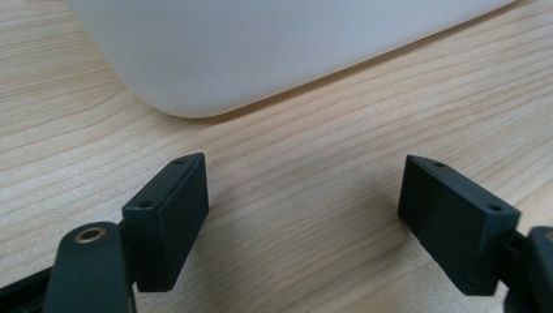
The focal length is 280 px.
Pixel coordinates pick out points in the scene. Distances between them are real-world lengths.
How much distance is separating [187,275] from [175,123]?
0.06 meters

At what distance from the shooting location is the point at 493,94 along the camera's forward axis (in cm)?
13.4

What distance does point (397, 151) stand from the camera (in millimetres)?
118

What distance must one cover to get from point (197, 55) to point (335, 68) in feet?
0.20

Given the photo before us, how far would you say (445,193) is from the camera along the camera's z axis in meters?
0.07

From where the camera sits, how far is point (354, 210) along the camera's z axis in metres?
0.11

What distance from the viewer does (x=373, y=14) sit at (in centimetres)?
10.7

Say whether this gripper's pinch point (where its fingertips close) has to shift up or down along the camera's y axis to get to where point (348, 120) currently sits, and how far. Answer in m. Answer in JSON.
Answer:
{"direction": "up", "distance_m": 0.024}

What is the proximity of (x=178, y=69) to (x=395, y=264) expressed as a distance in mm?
98

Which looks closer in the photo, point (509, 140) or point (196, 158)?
point (196, 158)

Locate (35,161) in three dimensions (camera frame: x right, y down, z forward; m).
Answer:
(-0.098, 0.002, 0.114)

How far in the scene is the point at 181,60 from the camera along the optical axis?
88 millimetres

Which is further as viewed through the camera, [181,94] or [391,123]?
[391,123]

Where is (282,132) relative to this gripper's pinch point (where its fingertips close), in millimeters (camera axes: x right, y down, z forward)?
(-7, -18, 9)

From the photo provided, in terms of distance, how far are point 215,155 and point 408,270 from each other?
8.3cm

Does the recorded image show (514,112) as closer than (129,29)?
No

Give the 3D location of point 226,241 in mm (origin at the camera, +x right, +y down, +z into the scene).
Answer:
(-18, 30, 101)

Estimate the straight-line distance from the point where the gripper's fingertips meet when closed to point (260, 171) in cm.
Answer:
1.6

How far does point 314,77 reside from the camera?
12.2cm

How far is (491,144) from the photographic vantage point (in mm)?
121

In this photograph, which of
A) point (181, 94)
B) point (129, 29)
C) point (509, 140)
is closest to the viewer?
point (129, 29)

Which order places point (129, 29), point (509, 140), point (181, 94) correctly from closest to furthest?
point (129, 29) < point (181, 94) < point (509, 140)

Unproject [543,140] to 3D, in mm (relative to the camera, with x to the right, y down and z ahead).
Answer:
(115, -7, 121)

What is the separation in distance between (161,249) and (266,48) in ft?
0.23

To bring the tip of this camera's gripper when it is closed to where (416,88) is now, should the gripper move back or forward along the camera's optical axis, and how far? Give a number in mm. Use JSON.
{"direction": "forward", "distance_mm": 22}

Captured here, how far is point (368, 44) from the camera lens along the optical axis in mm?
120

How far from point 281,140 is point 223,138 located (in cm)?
2.4
